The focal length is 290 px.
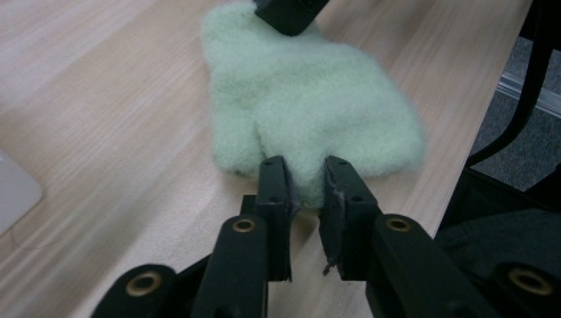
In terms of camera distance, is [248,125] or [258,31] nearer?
[248,125]

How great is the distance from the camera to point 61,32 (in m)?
0.156

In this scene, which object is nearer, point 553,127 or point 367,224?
point 367,224

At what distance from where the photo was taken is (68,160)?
125mm

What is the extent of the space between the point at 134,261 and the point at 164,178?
35 mm

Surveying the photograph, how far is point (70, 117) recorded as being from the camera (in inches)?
5.27

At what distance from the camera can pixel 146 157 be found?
0.416 feet

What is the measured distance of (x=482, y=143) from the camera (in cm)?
84.4

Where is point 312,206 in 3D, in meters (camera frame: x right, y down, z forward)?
(0.010, 0.015, 0.092)

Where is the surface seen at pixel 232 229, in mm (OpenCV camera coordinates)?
(-11, 16, 66)

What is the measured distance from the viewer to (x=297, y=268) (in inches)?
4.33

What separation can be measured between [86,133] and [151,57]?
0.051 m

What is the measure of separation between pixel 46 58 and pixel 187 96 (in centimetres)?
7.9

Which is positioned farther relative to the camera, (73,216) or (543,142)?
(543,142)

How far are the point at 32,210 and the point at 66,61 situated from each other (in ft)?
0.260

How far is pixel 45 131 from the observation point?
130mm

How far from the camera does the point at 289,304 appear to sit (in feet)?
0.342
